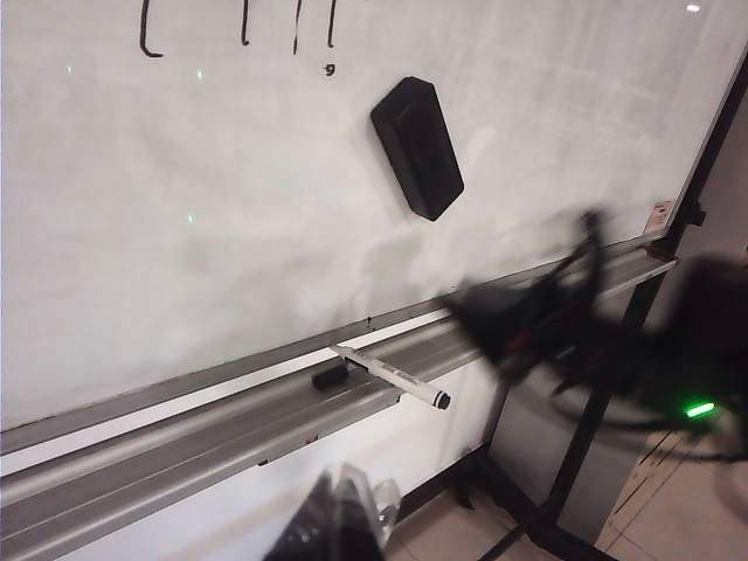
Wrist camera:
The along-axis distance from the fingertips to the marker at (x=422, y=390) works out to 0.304 metres.
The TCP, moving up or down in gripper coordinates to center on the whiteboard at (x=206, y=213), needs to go 0.052 metres down.
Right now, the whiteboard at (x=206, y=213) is 0.292 metres from the gripper tips.
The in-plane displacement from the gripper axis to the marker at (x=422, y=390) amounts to 0.041 metres to the right and 0.236 metres down.
